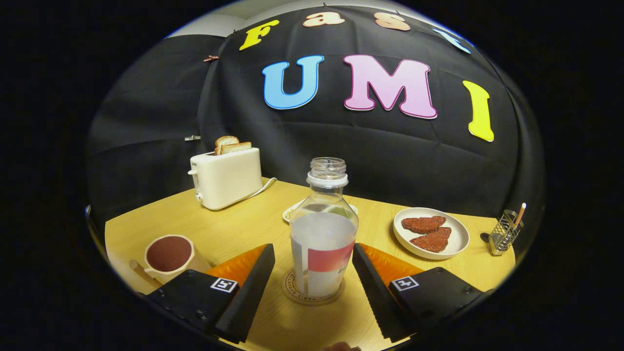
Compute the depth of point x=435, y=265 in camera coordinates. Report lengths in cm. Around 18.6 cm.
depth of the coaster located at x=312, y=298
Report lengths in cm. Around 14.0 cm.
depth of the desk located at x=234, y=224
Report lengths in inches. Around 12.7 in.
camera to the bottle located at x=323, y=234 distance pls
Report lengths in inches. Around 4.1 in.
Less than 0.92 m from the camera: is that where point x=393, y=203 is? Yes.
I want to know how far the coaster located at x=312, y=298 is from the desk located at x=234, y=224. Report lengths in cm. Around 26.3 cm.
